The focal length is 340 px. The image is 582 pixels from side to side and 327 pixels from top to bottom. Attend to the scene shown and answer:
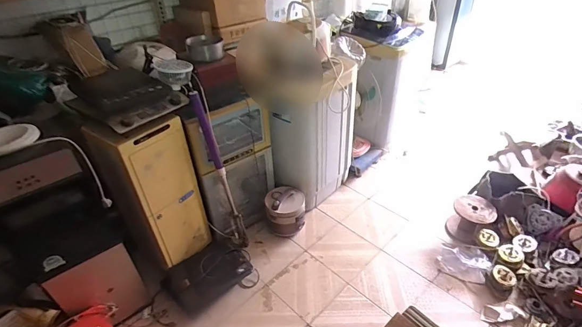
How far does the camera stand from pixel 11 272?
1290 millimetres

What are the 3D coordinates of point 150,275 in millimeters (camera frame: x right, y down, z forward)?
(-636, 509, 1526)

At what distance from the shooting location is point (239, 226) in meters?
1.68

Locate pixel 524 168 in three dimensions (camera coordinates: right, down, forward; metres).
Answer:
(1.521, 0.031, 2.164)

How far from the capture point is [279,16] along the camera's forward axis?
1924 mm

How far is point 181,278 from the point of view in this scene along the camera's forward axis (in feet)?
5.06

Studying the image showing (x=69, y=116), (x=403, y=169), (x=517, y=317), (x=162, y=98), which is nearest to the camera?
(x=69, y=116)

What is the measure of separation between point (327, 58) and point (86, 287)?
1.44 m

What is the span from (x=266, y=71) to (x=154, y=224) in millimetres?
813

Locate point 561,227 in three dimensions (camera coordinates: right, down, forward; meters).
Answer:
(1.402, 0.332, 1.707)

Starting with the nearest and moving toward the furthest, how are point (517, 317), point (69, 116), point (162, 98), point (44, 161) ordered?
1. point (44, 161)
2. point (69, 116)
3. point (162, 98)
4. point (517, 317)

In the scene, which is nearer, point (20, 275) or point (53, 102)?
point (53, 102)

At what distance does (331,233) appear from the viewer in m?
1.87

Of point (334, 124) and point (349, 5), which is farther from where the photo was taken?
point (349, 5)

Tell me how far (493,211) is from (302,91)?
1.21 metres

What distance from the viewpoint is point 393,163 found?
2.35 m

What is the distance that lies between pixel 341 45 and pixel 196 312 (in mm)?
1564

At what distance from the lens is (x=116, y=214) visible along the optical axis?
1380 millimetres

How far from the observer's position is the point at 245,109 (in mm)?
1518

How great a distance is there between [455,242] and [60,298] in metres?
1.81

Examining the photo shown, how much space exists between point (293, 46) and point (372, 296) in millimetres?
1208

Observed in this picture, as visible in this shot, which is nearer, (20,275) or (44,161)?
(44,161)

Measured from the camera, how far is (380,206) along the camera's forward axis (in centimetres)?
207.3
